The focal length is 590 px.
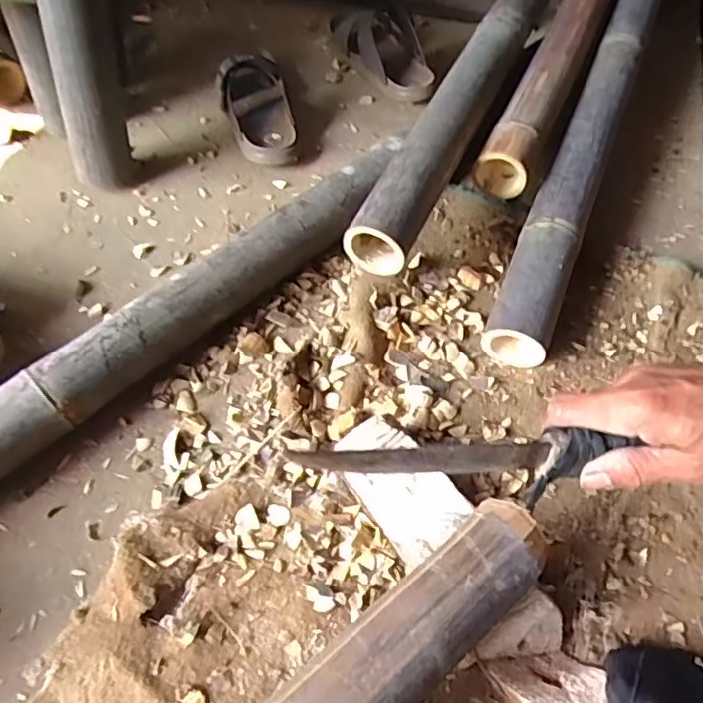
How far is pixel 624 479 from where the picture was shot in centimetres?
36.9

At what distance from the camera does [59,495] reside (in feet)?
1.775

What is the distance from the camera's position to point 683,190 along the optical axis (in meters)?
0.797

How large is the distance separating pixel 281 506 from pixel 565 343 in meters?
0.350

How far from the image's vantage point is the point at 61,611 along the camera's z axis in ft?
1.592

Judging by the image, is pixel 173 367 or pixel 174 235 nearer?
pixel 173 367

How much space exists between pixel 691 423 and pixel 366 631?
9.49 inches

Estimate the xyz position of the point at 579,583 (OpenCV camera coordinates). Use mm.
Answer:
(192, 195, 499)

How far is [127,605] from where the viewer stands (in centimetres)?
47.0

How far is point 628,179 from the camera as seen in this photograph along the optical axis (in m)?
0.812

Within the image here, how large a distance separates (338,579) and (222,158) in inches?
23.56

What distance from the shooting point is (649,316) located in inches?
26.40

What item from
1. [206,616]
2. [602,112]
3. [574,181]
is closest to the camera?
[206,616]

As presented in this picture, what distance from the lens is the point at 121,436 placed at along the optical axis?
1.899 feet

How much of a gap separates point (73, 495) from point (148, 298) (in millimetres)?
198

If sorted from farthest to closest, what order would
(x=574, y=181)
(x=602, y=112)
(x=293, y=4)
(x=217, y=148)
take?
1. (x=293, y=4)
2. (x=217, y=148)
3. (x=602, y=112)
4. (x=574, y=181)

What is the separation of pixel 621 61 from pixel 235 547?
786 mm

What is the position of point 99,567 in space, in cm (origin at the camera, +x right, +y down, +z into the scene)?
(-21.7, 18.5, 50.7)

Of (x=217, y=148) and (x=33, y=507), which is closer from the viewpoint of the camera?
(x=33, y=507)

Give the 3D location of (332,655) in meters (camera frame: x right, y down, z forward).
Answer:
(-0.013, 0.198, 0.385)

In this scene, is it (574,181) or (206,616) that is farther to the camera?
(574,181)

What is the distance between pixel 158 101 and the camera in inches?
35.49

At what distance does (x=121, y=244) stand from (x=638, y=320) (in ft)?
2.030
